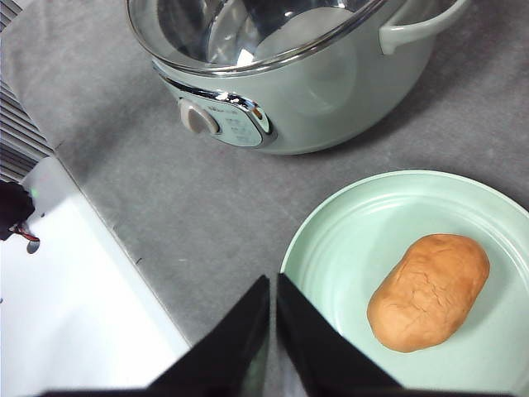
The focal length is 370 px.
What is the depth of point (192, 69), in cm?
26.6
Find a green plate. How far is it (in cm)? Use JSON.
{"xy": [350, 243], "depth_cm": 31.1}
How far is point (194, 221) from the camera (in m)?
0.378
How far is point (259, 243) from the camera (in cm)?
34.6
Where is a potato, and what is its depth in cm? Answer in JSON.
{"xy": [423, 301], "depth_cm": 23.2}
